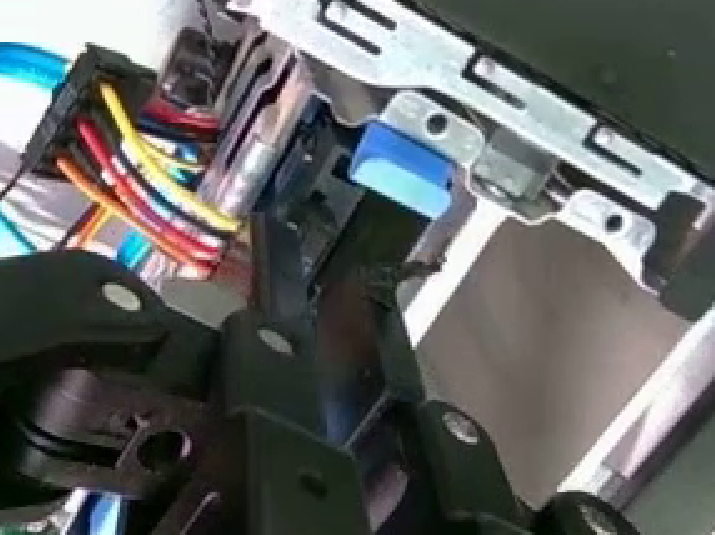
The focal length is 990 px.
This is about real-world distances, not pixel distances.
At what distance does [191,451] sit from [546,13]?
0.258ft

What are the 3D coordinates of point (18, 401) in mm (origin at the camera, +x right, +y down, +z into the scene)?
(-36, 14, 101)

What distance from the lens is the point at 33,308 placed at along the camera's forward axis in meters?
0.100

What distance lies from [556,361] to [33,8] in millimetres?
185

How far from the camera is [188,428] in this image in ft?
0.361

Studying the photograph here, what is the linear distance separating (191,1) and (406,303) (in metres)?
0.161

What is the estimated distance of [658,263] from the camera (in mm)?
173

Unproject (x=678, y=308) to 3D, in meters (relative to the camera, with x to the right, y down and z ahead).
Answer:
(0.052, 0.007, 0.170)

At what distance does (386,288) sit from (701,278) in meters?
0.053

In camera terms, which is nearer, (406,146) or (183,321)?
(183,321)

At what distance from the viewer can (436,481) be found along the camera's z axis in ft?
0.367

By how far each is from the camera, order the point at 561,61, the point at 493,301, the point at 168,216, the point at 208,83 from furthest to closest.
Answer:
the point at 493,301 > the point at 208,83 > the point at 168,216 > the point at 561,61

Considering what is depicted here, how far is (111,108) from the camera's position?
16.4 cm

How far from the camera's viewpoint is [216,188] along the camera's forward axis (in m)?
0.193

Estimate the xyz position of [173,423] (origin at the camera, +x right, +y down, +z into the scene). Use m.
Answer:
(-0.021, 0.018, 0.110)

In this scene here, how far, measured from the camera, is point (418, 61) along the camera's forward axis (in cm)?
14.8

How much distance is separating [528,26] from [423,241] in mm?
47

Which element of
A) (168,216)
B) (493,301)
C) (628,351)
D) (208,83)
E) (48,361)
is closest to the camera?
(48,361)

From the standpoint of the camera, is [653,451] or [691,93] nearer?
[691,93]

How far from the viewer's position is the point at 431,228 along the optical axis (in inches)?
7.00

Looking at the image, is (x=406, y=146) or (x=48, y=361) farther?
(x=406, y=146)

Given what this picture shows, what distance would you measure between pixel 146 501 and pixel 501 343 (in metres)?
0.184

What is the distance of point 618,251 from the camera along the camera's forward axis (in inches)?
6.92
